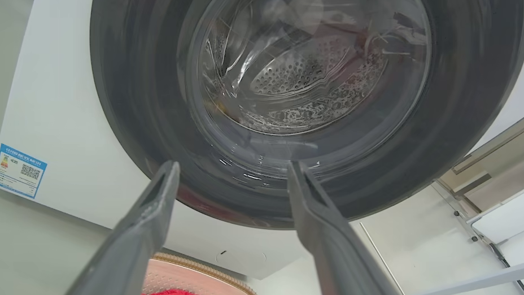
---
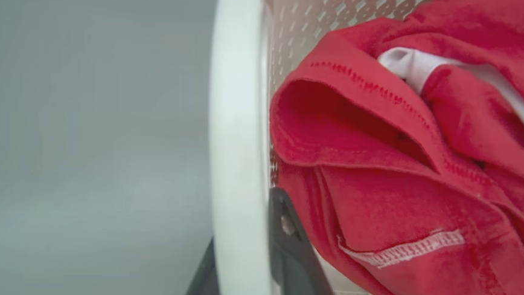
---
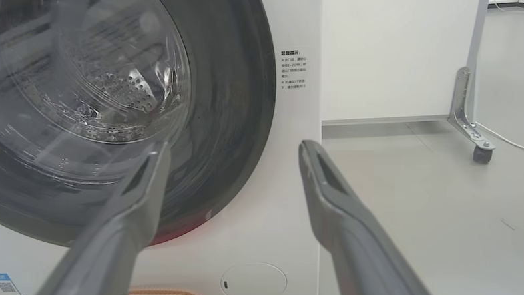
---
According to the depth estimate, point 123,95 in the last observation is 45.1 centimeters from the camera.
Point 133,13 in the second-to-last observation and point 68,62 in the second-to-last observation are 9.4 centimeters apart.
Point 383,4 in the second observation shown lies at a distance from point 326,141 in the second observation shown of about 11.0 centimeters.
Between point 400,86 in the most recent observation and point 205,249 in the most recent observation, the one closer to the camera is point 205,249 in the most recent observation.
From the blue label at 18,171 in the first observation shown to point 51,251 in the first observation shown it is 15.9 centimeters.
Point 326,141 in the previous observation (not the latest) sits 12.9 centimeters from the camera.
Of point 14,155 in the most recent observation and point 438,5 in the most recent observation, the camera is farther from point 438,5 in the most recent observation.
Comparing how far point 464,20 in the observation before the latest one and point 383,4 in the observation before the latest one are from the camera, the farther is point 383,4 in the observation before the latest one.
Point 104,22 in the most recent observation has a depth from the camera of 39.8 centimeters.
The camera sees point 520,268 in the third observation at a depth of 66.4 centimeters.
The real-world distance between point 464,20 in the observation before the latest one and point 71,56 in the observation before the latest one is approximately 37.4 centimeters.
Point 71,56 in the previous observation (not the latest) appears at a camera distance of 34.5 centimeters.
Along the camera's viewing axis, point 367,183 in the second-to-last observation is 12.6 centimeters out.
